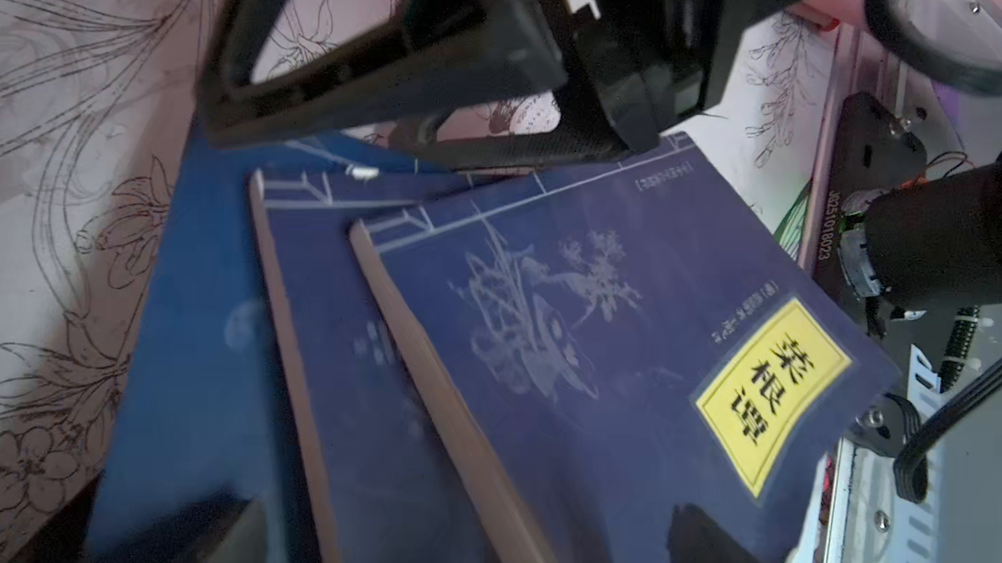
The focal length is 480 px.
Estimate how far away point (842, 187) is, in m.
0.280
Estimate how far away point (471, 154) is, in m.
0.156
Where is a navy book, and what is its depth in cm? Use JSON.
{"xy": [636, 365], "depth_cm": 14.3}
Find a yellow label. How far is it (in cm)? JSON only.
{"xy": [787, 362], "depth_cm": 16.8}
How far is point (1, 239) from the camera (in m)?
0.139
